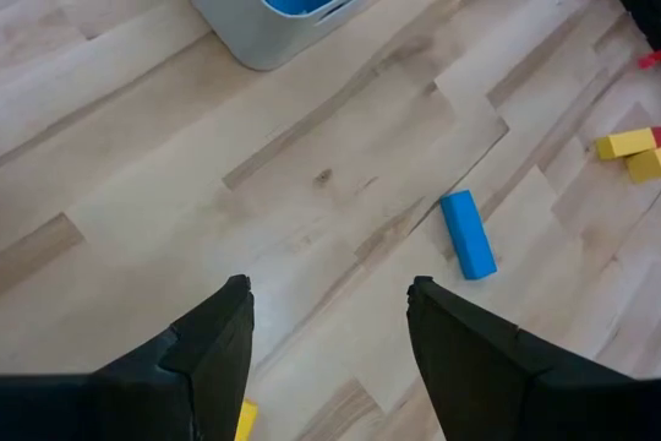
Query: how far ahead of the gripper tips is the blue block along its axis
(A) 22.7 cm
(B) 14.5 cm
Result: (A)
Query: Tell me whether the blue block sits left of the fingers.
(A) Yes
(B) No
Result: (B)
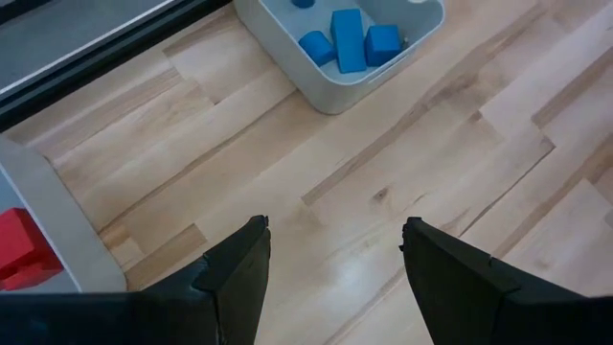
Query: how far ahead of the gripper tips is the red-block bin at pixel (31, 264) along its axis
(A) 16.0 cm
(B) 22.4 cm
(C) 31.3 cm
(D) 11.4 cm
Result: (D)
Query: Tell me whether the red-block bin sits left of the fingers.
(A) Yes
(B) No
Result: (A)
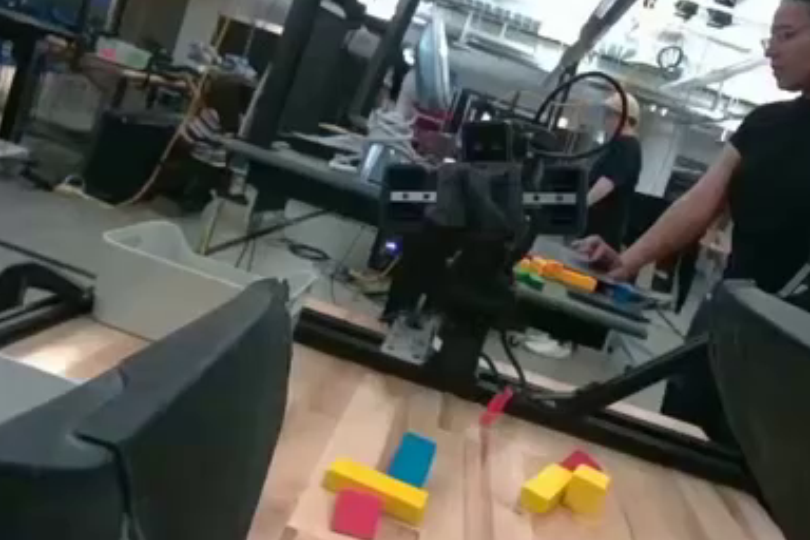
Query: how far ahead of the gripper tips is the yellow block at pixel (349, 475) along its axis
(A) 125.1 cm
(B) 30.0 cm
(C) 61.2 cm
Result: (B)
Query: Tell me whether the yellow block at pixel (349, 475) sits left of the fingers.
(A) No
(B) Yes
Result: (B)
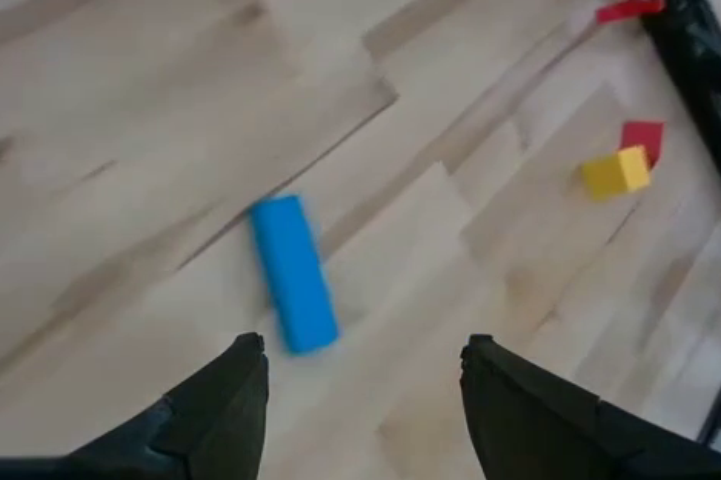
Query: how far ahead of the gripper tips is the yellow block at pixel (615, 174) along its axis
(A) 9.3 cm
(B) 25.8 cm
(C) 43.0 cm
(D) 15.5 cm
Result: (B)
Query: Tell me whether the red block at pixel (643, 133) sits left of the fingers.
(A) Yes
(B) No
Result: (B)
